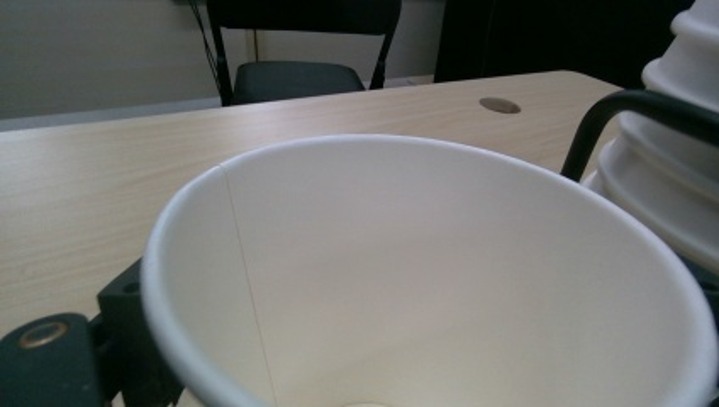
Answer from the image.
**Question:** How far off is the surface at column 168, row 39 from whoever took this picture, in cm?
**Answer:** Approximately 122.8 cm.

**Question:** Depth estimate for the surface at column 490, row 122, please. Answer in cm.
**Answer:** I'd say 39.1 cm.

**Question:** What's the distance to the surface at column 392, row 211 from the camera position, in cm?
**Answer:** 10.3 cm, roughly.

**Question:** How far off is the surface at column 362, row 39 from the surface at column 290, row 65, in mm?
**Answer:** They're about 536 mm apart.

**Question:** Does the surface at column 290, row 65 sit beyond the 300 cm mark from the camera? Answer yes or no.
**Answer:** no

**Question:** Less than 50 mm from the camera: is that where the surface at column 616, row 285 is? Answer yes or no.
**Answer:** no

